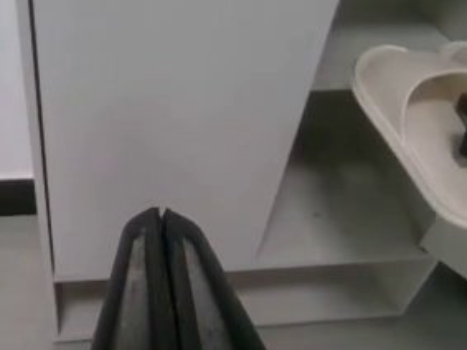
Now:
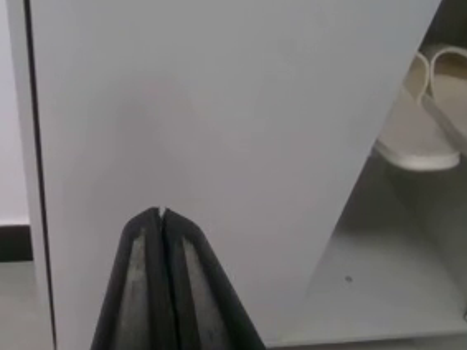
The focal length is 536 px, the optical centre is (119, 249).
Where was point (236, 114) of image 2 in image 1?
[201, 38]
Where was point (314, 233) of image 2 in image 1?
[273, 151]
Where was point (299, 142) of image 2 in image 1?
[254, 64]
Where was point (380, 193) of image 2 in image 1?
[342, 143]
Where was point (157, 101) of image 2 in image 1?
[137, 26]
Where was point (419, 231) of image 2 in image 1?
[377, 174]
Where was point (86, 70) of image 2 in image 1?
out of view
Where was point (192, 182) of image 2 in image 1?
[168, 100]
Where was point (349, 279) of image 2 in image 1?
[313, 213]
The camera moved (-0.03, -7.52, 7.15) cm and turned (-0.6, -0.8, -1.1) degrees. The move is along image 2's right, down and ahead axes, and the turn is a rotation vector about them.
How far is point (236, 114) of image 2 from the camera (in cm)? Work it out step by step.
In image 1: (201, 38)
Lens distortion: small
With the camera's turn undone = (201, 38) rotated by (0.6, 0.8, 1.1) degrees = (213, 33)
Shift in y = 33 - 114 = -81 px
Pixels from centre = 33 - 249 = -216 px
Depth = (focal length × move down - pixels from centre × move ahead) / shift = (536 × (-7.52) - (-216) × 7.15) / (-81) = (-4030.72 - (-1544.4)) / (-81) = -2486.32 / (-81) = 30.7 cm
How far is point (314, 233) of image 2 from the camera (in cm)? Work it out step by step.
In image 1: (273, 151)
Lens distortion: small
With the camera's turn undone = (273, 151) rotated by (0.6, 0.8, 1.1) degrees = (283, 148)
Shift in y = 148 - 233 = -85 px
Pixels from centre = 148 - 249 = -101 px
Depth = (focal length × move down - pixels from centre × move ahead) / shift = (536 × (-7.52) - (-101) × 7.15) / (-85) = (-4030.72 - (-722.15)) / (-85) = -3308.57 / (-85) = 38.9 cm
